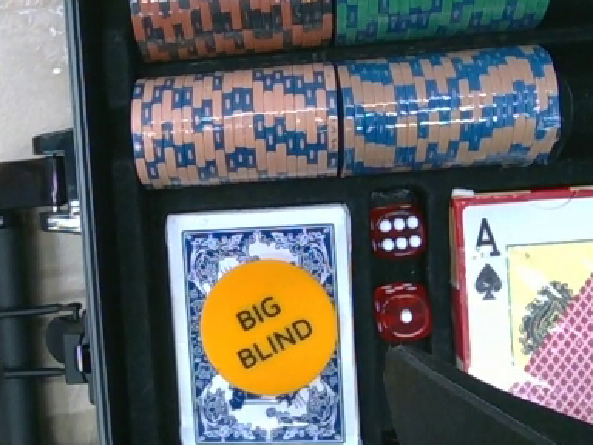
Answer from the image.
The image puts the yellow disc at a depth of 24 centimetres.
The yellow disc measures 5 centimetres across.
